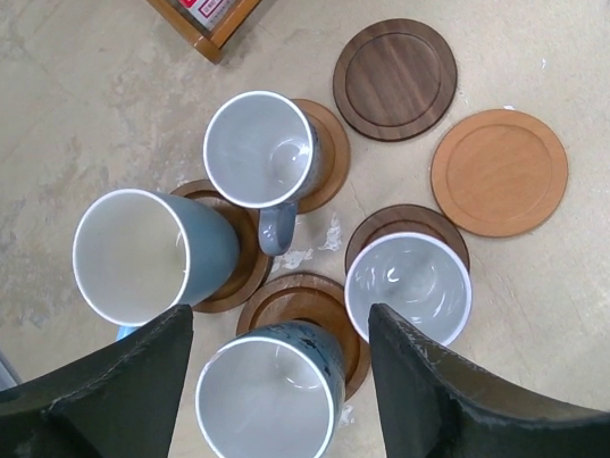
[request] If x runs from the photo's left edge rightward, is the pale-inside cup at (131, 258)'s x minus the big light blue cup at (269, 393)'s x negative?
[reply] yes
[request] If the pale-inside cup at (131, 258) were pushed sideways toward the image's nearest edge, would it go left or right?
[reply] left
